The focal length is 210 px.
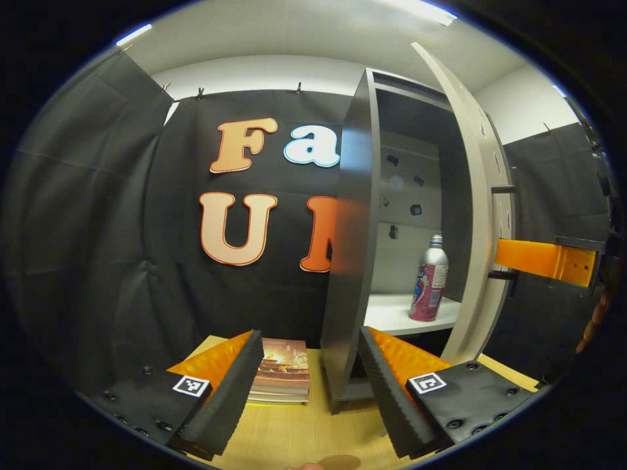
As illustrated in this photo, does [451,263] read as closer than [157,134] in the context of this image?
Yes

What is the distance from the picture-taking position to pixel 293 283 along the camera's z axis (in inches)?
29.89

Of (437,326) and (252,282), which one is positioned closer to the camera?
(437,326)

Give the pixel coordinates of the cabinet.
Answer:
(348, 249)

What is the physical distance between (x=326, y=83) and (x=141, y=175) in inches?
42.11

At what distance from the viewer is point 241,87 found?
809mm

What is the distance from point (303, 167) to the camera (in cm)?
78.1

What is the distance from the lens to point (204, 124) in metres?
0.768

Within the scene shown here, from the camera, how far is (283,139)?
79.1 centimetres

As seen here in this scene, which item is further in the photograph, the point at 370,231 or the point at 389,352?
the point at 370,231

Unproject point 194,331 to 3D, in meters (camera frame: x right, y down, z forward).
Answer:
(-0.555, 0.512, 0.754)

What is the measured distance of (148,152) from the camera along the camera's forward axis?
0.664 meters

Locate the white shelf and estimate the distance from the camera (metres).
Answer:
(390, 313), 0.413 metres

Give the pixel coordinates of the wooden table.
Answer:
(295, 438)

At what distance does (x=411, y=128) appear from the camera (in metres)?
0.558

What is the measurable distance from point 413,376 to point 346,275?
1.163 feet

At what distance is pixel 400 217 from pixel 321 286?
402 mm

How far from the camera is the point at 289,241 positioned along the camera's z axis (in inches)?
30.07

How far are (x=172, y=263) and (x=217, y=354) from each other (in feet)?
2.735

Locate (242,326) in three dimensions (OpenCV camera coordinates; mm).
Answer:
(-295, 437, 754)
